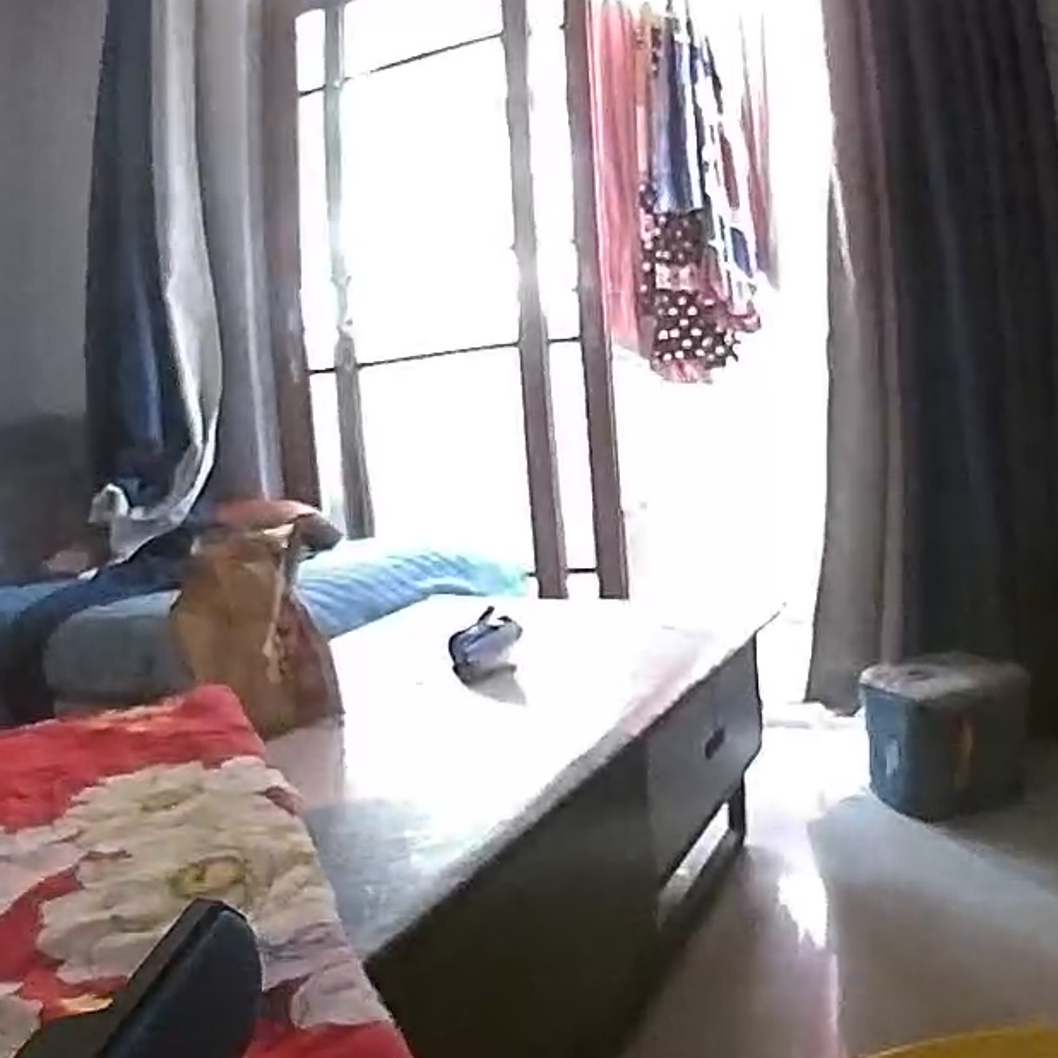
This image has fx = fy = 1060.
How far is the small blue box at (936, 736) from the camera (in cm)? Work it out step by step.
Real size ≈ 29.7 cm
Edge pixels: (870, 744), (1026, 727)
Apparent size = sqrt((1026 - 870)^2 + (744 - 727)^2) = 157 px
Distance from the camera = focal length * real size / apparent size = 1060 * 29.7 / 157 = 200.5 cm
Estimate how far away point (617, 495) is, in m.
2.688
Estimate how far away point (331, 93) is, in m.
2.717
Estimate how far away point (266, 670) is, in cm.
119.4
